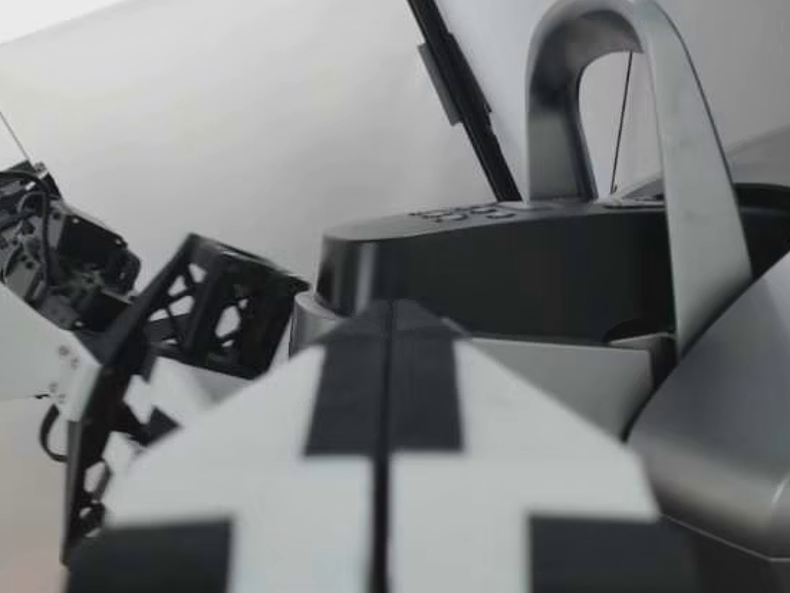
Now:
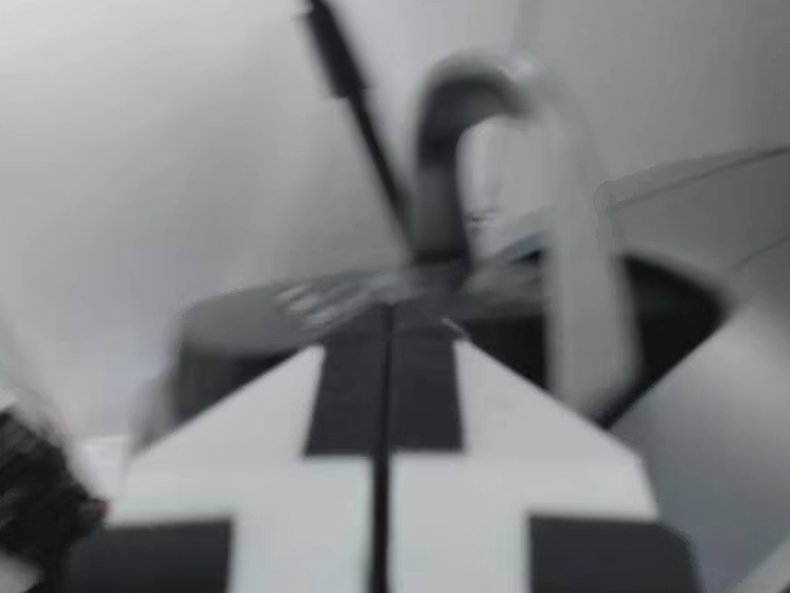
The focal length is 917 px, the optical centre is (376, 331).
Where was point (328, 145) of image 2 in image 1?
[458, 170]
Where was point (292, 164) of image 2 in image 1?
[424, 189]
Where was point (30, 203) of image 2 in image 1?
[183, 231]
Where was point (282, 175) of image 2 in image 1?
[414, 200]
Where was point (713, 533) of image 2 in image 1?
out of view
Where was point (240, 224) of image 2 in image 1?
hidden
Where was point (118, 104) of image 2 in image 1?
[263, 137]
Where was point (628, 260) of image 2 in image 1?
[743, 187]
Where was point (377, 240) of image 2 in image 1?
hidden
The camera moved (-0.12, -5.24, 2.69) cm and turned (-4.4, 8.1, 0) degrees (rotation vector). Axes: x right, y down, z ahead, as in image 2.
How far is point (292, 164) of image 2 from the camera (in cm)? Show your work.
Same point in image 1: (424, 189)
Lens distortion: small
With the camera's turn undone = (424, 189) rotated by (4.4, -8.1, 0) degrees = (294, 115)
Parallax in y = 115 − 164 = -49 px
Pixels from centre = 115 − 331 = -216 px
Depth = (focal length × move down − pixels from centre × move ahead) / parallax = (917 × (-5.24) − (-216) × 2.69) / (-49) = (-4805.08 − (-581.04)) / (-49) = -4224.04 / (-49) = 86.2 cm
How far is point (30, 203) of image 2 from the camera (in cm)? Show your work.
Same point in image 1: (183, 231)
Lens distortion: small
With the camera's turn undone = (183, 231) rotated by (4.4, -8.1, 0) degrees = (39, 153)
Parallax in y = 153 − 203 = -50 px
Pixels from centre = 153 − 331 = -178 px
Depth = (focal length × move down − pixels from centre × move ahead) / parallax = (917 × (-5.24) − (-178) × 2.69) / (-50) = (-4805.08 − (-478.82)) / (-50) = -4326.26 / (-50) = 86.5 cm
